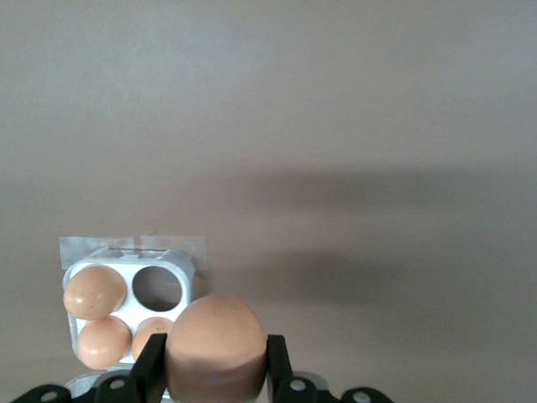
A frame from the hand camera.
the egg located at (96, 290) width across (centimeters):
4.5
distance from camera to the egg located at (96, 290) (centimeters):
27.0
